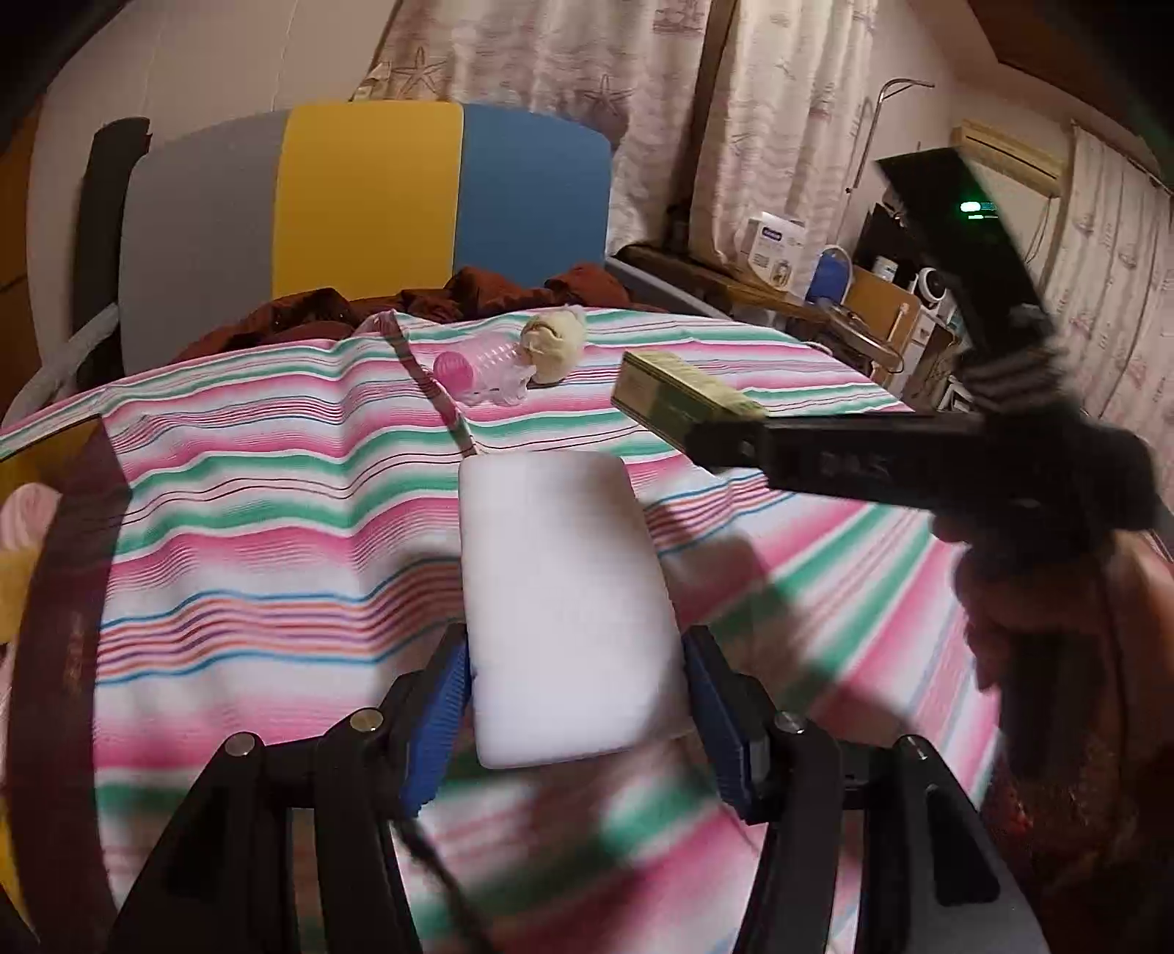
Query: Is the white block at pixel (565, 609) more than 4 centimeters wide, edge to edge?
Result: yes
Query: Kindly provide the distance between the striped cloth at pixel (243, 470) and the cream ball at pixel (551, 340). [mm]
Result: approx 223 millimeters
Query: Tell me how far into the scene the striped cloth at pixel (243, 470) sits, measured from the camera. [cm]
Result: 19.6 centimeters, roughly.
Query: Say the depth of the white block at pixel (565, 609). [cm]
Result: The camera is 11.4 centimeters from the white block at pixel (565, 609).
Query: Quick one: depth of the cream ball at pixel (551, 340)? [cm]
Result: 30.9 centimeters, roughly.
